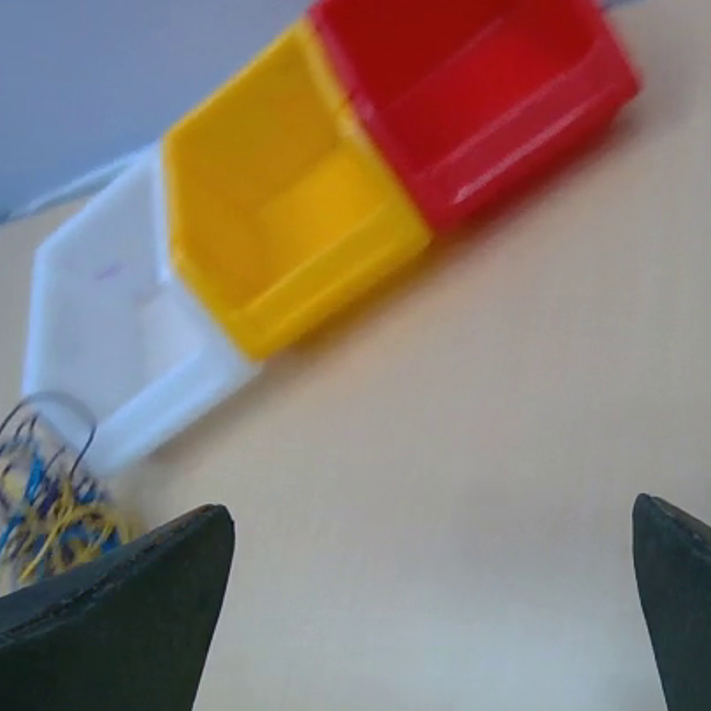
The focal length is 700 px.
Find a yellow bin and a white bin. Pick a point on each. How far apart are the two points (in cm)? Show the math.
Yellow bin: at (288, 215), depth ≈ 46.0 cm
White bin: at (122, 341), depth ≈ 45.5 cm
Difference across the image ≈ 13.8 cm
Depth difference = 46.0 − 45.5 = 0.5 cm
Total distance = √(difference across the image² + depth difference²) = √(13.8² + 0.5²) = 13.8 cm
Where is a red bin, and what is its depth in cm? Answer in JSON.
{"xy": [473, 92], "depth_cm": 40.9}
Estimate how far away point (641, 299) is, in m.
0.30
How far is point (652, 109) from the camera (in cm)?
34.1
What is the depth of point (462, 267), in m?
0.36
